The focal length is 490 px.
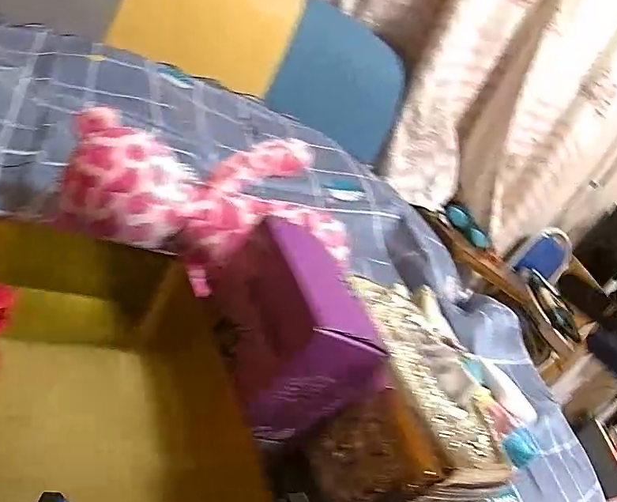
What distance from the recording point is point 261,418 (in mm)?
249

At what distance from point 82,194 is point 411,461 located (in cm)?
26.8

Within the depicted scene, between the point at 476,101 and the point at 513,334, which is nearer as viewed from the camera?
the point at 513,334

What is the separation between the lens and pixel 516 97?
54.00 inches

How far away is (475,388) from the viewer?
1.036 feet

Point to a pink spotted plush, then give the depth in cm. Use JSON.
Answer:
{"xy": [174, 201], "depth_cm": 33.8}

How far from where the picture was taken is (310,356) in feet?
0.758

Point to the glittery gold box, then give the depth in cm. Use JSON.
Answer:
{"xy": [413, 390], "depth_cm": 26.1}

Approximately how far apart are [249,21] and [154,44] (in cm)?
22.2

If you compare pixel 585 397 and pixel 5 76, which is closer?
pixel 5 76

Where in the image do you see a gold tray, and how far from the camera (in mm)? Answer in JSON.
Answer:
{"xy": [57, 454], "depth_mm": 207}

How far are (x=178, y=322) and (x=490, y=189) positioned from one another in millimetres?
1334

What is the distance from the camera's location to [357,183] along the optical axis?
92.3 centimetres

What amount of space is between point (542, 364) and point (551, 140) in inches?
45.40

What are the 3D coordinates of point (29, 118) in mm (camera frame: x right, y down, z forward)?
(-310, -175, 495)

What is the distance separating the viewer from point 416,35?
1.292 meters

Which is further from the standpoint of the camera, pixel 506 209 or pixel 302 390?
pixel 506 209

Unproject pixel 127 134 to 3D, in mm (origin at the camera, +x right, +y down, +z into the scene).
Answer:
(-123, -88, 326)

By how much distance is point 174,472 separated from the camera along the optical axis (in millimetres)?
241

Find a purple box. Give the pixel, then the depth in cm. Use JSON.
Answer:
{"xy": [301, 335], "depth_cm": 22.9}

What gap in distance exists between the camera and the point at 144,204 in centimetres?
32.2
